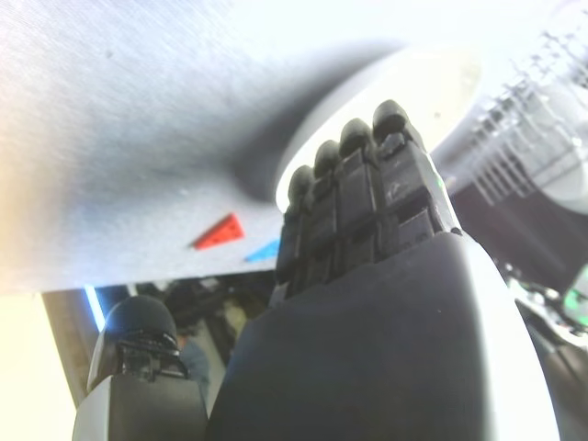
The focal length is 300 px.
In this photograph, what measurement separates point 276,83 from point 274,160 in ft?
0.24

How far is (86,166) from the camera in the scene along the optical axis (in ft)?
0.48

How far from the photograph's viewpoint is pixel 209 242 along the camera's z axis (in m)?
0.29

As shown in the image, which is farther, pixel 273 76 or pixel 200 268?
pixel 200 268

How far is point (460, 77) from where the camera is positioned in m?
0.23

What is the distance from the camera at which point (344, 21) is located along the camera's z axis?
6.08 inches

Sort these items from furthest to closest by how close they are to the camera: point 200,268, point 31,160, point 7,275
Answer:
point 200,268 → point 7,275 → point 31,160

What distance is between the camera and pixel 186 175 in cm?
19.7

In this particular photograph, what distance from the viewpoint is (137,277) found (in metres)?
0.29

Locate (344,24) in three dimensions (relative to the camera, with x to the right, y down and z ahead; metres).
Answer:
(0.016, -0.109, 0.156)

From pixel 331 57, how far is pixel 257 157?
0.274 ft

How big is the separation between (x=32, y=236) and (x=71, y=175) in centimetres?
5.3

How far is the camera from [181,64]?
0.13 m

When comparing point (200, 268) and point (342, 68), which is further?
point (200, 268)

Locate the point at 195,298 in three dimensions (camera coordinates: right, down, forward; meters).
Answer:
(-0.604, 0.323, 1.531)

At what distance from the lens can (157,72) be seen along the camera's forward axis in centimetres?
12.5

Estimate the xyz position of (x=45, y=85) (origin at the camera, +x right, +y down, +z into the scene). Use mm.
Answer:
(-96, -53, 104)

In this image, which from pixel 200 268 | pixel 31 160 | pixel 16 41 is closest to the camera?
pixel 16 41

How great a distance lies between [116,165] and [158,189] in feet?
0.12

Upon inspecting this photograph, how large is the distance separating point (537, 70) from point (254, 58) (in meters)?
0.36

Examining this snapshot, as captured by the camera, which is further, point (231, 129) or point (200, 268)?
point (200, 268)

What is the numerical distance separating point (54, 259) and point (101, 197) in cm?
6.6

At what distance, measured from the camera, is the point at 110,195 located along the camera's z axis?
0.569ft
